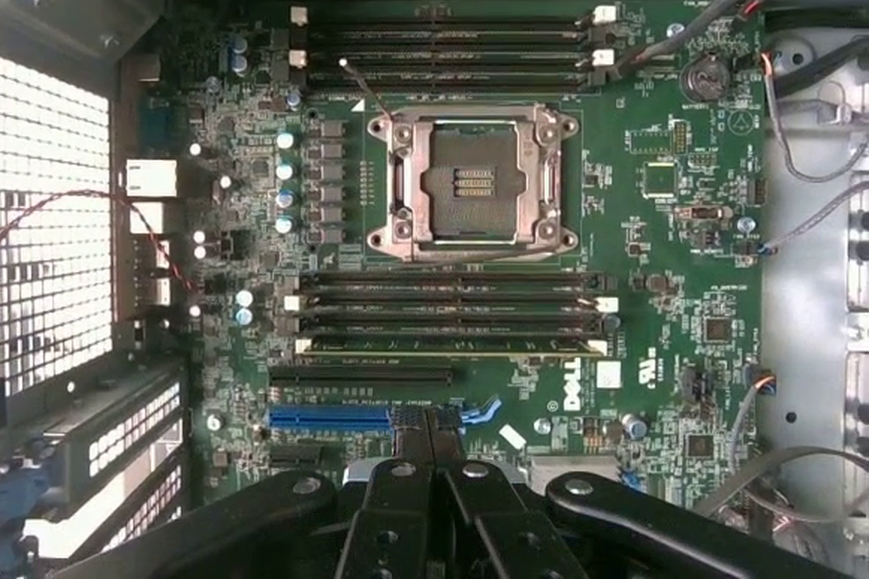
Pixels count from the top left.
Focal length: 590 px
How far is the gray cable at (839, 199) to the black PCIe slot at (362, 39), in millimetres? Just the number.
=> 218
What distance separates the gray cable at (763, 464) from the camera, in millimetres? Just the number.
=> 279
